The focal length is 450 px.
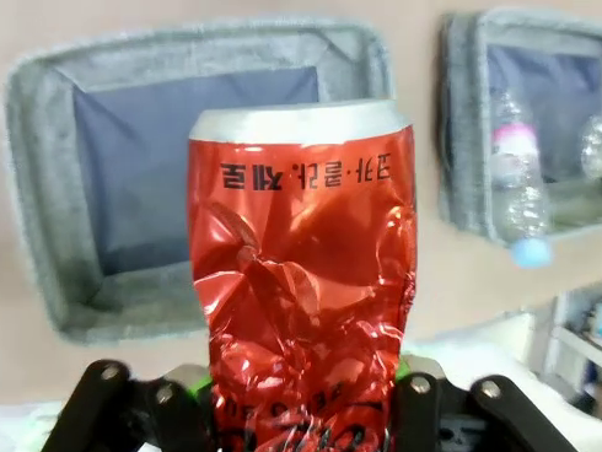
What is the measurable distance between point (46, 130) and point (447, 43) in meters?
0.362

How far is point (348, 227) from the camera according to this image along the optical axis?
9.6 centimetres

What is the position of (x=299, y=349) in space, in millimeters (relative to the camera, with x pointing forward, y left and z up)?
(98, 0, -28)

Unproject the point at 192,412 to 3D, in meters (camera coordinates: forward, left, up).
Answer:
(0.095, 0.025, -0.043)

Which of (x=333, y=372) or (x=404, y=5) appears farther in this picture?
(x=404, y=5)

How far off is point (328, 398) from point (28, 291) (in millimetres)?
362

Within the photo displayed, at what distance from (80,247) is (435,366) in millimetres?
324

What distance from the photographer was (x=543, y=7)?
0.419 meters

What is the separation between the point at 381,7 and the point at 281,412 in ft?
1.238

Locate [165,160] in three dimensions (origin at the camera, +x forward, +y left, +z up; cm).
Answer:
(35.7, 11.3, 5.4)

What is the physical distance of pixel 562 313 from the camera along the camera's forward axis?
1764 millimetres

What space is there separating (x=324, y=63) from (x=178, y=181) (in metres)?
0.160

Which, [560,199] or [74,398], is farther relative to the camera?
[560,199]

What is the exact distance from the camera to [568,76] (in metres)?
0.443

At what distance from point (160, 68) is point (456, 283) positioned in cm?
37.4

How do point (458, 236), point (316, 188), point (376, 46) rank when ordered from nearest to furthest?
point (316, 188), point (376, 46), point (458, 236)

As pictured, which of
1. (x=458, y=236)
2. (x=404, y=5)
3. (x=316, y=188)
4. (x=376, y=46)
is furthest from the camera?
(x=458, y=236)

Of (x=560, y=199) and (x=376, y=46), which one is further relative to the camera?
(x=560, y=199)

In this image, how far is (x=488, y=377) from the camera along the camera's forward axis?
0.346ft

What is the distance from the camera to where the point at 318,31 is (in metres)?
0.334

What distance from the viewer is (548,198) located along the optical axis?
0.469 metres

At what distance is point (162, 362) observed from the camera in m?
0.409

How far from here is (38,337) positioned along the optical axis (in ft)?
1.208
